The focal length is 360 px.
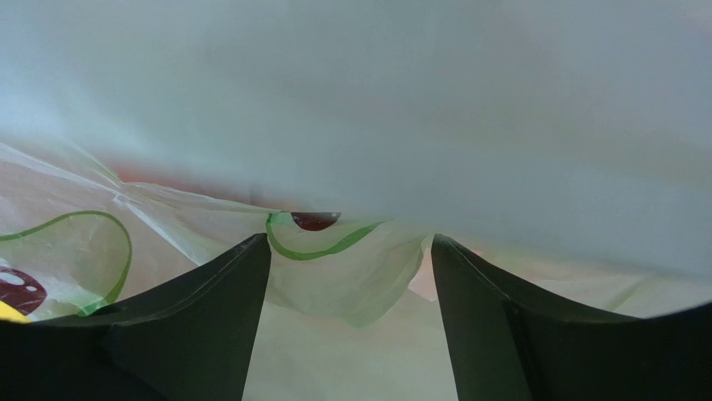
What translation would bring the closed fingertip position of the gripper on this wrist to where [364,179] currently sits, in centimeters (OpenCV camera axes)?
(0.9, -3.0, 8.7)

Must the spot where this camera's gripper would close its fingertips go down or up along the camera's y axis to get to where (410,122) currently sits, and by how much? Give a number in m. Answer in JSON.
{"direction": "up", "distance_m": 0.063}

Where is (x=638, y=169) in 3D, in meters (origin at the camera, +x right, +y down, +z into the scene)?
(0.192, -0.020, 0.237)

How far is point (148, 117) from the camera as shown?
208 mm

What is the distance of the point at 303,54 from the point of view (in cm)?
19.4

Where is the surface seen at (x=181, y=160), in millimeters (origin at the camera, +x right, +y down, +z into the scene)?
(-107, -25, 223)

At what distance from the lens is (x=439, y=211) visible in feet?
0.827

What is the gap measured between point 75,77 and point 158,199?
81 mm

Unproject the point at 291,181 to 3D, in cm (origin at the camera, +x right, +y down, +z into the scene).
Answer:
(-3.9, -1.2, 23.5)

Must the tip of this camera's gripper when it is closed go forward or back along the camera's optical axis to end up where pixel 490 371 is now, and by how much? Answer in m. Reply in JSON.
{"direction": "back", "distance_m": 0.063}

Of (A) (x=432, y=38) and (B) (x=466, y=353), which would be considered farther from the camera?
(A) (x=432, y=38)

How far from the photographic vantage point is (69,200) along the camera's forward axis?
0.228 m

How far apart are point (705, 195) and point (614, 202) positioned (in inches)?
2.54

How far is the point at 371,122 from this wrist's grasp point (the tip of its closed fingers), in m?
0.093

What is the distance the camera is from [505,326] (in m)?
0.077

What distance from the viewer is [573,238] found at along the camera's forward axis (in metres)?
0.266

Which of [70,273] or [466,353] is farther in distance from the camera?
[70,273]

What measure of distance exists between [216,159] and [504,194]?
0.630ft

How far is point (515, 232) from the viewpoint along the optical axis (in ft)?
0.863

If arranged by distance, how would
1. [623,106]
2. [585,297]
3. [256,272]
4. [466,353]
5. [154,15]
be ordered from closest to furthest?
[466,353] → [256,272] → [154,15] → [623,106] → [585,297]

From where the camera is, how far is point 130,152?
0.717 ft

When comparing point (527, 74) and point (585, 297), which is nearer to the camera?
point (527, 74)

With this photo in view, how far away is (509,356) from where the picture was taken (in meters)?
0.075

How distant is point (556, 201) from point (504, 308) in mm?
205

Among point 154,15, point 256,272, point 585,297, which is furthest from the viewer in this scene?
point 585,297

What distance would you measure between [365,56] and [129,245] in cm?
19.7

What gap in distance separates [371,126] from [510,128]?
3.39 inches
